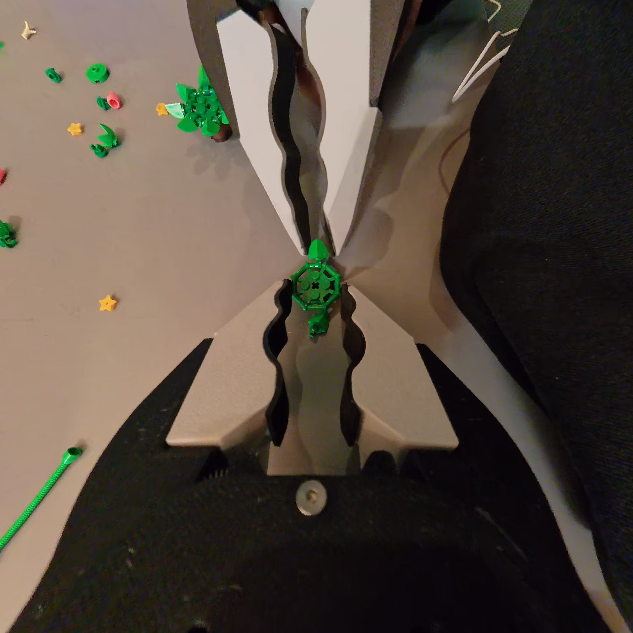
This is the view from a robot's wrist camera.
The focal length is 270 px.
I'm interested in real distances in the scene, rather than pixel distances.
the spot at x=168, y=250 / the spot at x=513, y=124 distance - 7.2 in
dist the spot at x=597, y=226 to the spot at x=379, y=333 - 2.9 in
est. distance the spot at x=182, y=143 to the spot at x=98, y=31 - 5.7 in
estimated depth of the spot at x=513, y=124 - 3.9 in
